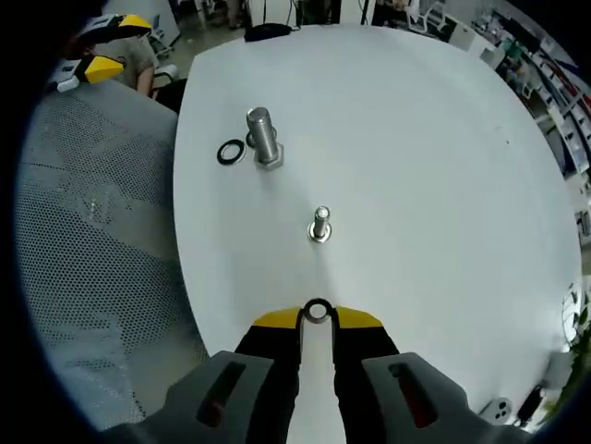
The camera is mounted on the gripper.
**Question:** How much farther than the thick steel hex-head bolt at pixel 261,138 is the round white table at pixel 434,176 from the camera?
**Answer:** The distance from the camera to the round white table at pixel 434,176 exceeds that to the thick steel hex-head bolt at pixel 261,138 by 4.2 centimeters.

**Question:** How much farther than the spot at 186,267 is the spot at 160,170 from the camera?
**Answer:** The distance from the camera to the spot at 160,170 exceeds that to the spot at 186,267 by 4.4 centimeters.

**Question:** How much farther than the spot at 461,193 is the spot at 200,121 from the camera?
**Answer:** The distance from the camera to the spot at 200,121 exceeds that to the spot at 461,193 by 3.3 centimeters.

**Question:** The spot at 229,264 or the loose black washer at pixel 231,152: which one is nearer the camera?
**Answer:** For the spot at 229,264 versus the loose black washer at pixel 231,152, closer to the camera is the spot at 229,264.

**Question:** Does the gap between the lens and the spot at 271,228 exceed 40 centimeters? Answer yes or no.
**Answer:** no

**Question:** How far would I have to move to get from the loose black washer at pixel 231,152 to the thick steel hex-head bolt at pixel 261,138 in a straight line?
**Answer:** Measured point to point, the loose black washer at pixel 231,152 and the thick steel hex-head bolt at pixel 261,138 are 7.2 centimeters apart.

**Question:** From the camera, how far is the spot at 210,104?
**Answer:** The camera is separated from the spot at 210,104 by 23.3 centimeters.

